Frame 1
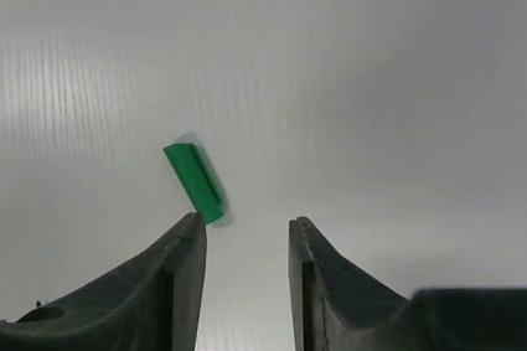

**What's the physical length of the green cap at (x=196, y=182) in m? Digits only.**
0.040

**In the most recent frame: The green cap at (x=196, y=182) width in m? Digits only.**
0.015

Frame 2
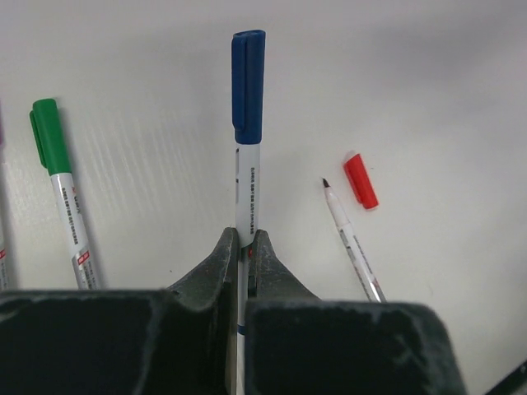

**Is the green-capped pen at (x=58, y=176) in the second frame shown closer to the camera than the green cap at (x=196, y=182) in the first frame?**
yes

